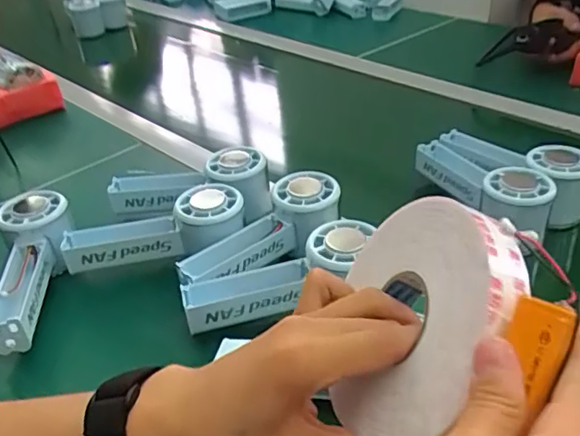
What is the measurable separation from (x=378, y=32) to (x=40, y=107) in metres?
0.622

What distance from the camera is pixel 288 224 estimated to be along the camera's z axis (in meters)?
0.469

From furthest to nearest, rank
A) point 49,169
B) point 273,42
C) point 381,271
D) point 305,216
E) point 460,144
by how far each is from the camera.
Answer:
point 273,42, point 49,169, point 460,144, point 305,216, point 381,271

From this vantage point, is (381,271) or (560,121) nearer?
(381,271)

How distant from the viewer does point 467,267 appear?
227 millimetres

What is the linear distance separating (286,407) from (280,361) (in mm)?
21

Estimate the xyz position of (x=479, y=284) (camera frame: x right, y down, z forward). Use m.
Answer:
(0.072, 0.025, 0.216)

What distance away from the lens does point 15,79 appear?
0.761 meters

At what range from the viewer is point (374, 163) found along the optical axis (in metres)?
1.016

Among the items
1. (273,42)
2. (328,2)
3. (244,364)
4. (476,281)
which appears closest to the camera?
(476,281)

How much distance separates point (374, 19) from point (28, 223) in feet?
2.734

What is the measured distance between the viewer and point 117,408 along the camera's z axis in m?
0.271

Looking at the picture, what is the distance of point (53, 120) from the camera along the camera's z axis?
0.783 m

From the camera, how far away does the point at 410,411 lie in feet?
0.744

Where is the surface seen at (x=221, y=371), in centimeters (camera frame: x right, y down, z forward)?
(-3.1, 6.9, 25.4)

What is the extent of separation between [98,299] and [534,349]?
37.4cm

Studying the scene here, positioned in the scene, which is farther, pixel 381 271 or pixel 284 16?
pixel 284 16

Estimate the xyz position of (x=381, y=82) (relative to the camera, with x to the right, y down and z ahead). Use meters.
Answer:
(0.134, -0.199, 0.831)

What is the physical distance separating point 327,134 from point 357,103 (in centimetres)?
13.6

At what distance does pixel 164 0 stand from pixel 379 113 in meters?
0.655

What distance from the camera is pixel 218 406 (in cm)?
24.8

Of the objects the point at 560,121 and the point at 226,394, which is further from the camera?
the point at 560,121

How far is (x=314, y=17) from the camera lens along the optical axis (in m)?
1.124
